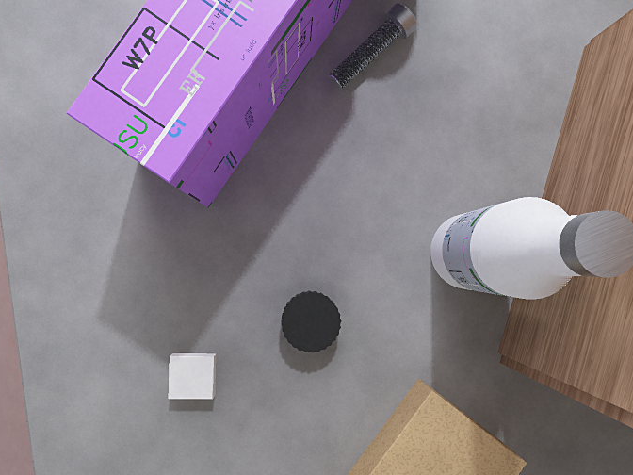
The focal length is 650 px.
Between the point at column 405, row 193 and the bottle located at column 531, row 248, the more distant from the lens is the point at column 405, row 193.
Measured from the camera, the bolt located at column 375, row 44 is 20in away.
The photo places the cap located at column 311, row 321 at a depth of 19in.
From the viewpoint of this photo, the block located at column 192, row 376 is 19in away.
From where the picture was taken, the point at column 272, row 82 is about 17in away.
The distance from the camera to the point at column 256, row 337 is 20in.
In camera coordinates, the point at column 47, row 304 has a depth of 20in.
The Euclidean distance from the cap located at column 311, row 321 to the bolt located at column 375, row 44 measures 9in.
